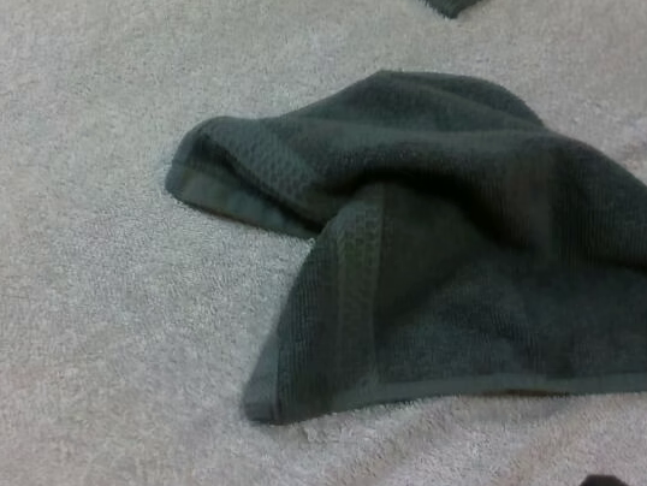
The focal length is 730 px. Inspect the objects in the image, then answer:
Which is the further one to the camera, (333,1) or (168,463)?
(333,1)

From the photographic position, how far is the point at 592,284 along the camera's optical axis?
372mm

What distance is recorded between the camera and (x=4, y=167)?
36.2cm

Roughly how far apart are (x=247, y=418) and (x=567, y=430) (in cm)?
15.6

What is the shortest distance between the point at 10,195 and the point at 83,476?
0.458 feet

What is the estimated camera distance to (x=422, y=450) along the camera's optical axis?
0.341 meters

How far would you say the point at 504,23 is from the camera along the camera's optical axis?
0.449 metres

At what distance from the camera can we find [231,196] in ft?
1.206

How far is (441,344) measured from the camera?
36.2 centimetres

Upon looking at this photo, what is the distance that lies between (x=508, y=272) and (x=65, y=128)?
23.6 cm

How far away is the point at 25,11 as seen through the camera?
0.406m

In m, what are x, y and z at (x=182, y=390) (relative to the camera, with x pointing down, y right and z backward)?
(0.066, -0.063, -0.327)

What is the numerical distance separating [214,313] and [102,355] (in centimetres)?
5.3

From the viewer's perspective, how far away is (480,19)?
44.7 centimetres

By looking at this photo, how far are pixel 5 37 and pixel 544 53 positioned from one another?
305mm

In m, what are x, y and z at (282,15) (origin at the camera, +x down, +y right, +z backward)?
(-0.132, -0.024, -0.430)

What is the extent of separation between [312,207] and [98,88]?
0.433 feet

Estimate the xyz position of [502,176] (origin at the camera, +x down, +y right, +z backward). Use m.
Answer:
(-0.032, 0.086, -0.353)

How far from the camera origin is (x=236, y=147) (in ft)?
1.196
